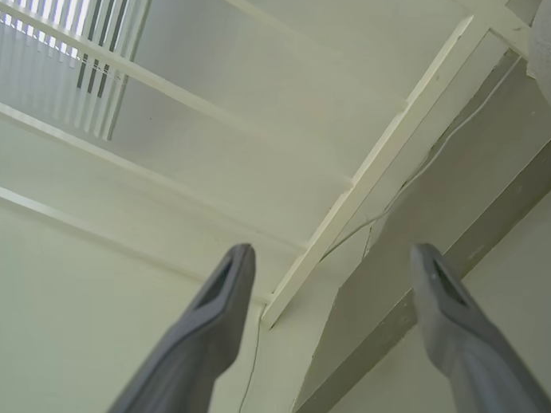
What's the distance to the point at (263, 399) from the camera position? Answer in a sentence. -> I'd say 971 mm.
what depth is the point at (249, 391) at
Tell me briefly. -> 963 mm or so.
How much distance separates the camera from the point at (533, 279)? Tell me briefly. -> Estimated at 566 mm.
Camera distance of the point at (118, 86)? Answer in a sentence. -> The camera is 881 mm from the point at (118, 86).
